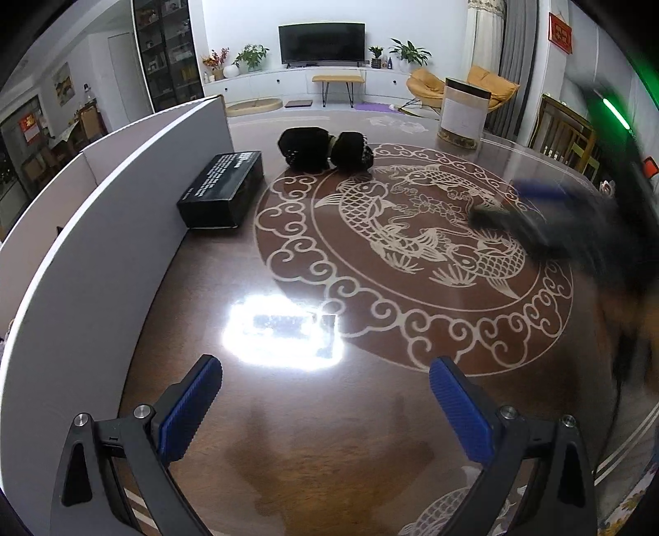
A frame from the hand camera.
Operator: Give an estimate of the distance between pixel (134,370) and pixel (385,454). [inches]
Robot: 7.5 inches
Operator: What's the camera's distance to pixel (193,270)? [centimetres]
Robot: 20.5 centimetres
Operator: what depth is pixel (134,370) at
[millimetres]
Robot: 150 millimetres
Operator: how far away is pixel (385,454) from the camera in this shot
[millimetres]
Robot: 121 millimetres
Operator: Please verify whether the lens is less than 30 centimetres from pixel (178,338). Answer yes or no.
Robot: Yes
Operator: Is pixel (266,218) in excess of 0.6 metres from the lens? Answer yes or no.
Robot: No
